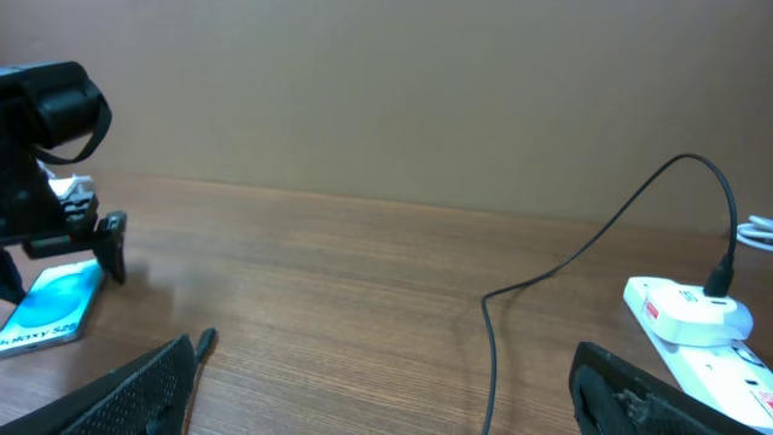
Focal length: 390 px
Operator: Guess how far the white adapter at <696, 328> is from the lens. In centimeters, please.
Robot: Approx. 30.5 cm.
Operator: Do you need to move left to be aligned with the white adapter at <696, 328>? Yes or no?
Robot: No.
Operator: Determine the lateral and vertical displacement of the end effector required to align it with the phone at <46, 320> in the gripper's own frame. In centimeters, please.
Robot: 32.5 cm to the left, 17.5 cm down.
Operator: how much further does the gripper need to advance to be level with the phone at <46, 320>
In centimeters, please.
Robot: Approx. 22.3 cm.
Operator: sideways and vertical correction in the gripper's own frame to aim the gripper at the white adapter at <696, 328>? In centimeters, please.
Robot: 24.6 cm to the right, 13.6 cm down.
